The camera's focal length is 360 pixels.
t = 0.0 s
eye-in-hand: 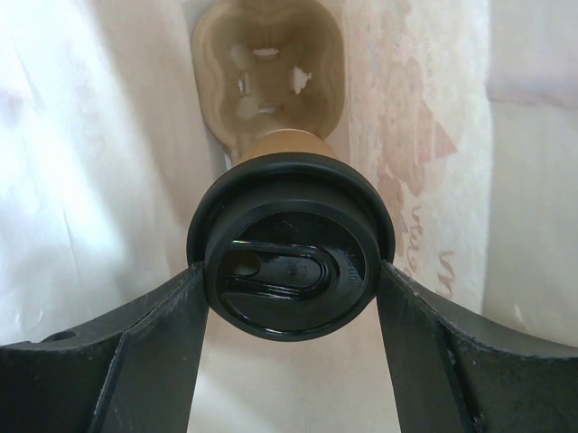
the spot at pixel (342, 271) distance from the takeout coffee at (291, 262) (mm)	20
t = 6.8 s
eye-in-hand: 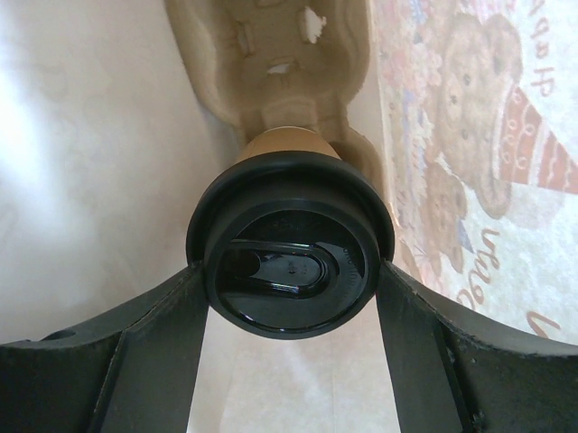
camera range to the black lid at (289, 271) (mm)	139
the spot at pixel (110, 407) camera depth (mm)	66
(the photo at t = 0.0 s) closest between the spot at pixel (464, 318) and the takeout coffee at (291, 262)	spot at pixel (464, 318)
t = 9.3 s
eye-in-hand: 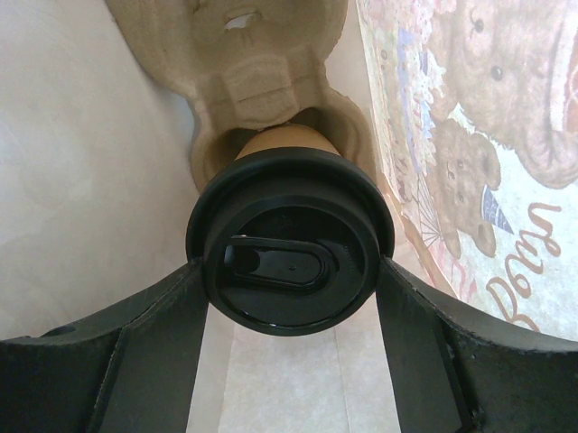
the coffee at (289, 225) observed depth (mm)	144
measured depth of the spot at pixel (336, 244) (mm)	141
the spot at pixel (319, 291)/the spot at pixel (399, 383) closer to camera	spot at pixel (399, 383)
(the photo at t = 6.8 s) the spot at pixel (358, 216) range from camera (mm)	129
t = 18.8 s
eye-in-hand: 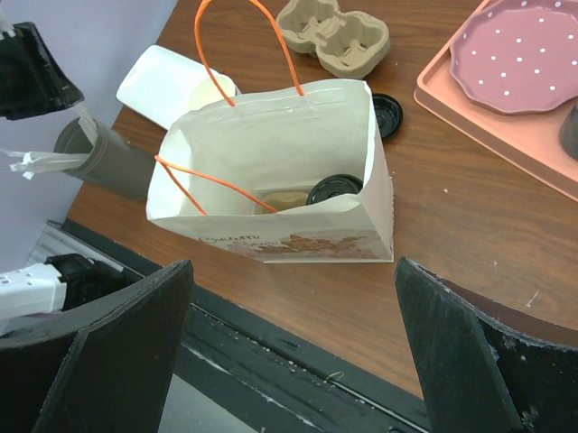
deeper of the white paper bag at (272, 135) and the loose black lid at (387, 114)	loose black lid
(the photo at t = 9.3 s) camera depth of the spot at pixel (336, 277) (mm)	148
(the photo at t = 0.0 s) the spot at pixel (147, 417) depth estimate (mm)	80
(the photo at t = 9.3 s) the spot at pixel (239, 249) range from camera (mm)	140
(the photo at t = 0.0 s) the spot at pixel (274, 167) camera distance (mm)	127
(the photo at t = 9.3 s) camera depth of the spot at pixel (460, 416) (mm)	73
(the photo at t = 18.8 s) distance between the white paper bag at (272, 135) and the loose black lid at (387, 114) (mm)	259
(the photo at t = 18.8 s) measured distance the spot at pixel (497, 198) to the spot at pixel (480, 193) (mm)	23
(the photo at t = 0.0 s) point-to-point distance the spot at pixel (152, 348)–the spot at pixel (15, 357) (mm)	38
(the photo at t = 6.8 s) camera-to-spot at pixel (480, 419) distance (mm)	65
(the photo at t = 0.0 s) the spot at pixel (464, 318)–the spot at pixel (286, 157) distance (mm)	78
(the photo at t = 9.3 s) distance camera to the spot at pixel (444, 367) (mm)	80
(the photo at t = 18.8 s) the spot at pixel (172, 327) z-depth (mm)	126
